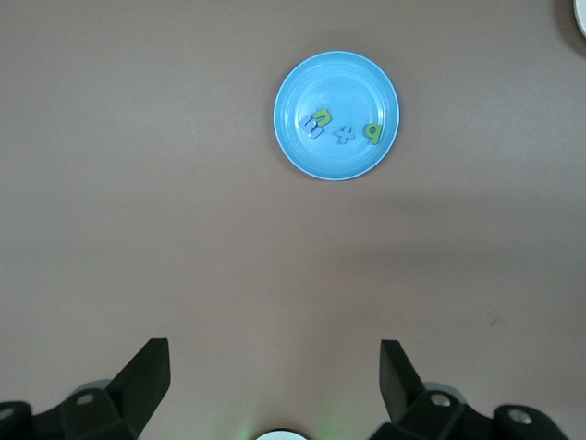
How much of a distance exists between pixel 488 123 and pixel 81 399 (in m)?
0.652

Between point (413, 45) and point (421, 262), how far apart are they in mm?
360

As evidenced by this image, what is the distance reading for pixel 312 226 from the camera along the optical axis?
0.629m

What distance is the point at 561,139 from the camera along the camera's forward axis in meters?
0.586

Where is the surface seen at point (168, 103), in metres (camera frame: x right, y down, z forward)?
(-0.208, -0.195, 0.601)

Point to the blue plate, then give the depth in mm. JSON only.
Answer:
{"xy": [335, 116], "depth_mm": 587}

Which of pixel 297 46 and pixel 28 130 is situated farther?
pixel 28 130

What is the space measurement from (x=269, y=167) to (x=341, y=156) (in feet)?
0.404

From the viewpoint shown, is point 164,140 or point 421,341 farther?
point 421,341

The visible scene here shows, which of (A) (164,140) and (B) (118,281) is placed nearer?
(A) (164,140)

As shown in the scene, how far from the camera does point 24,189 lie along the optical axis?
639 millimetres

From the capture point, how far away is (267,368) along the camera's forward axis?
0.683 m

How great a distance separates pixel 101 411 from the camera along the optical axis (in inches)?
3.87

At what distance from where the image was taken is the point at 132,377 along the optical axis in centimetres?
11.8

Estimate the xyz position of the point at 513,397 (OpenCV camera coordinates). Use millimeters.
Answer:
(422, 339, 670)

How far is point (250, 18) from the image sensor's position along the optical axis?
1.876 ft

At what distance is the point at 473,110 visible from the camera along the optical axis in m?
0.583

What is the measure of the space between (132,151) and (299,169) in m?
0.288
